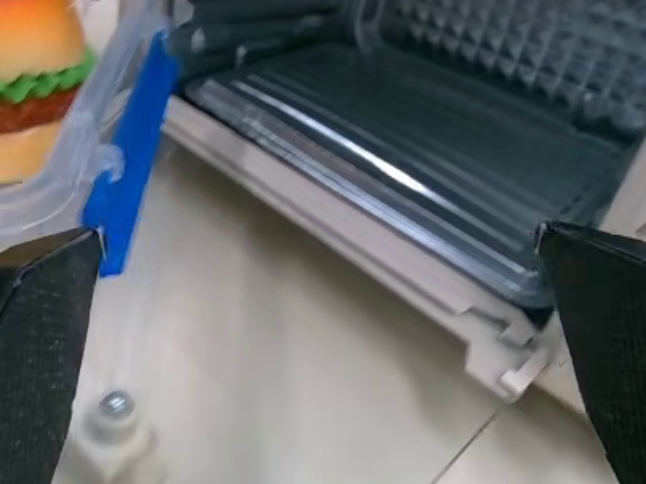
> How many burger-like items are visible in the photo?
One burger-like item
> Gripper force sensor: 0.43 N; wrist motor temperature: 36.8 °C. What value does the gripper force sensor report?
0.43 N
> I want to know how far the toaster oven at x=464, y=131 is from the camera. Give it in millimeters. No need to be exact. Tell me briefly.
367 mm or so.
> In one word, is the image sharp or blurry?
Blurry
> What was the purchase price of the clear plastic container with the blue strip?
The price of the container cannot be determined from the photo.
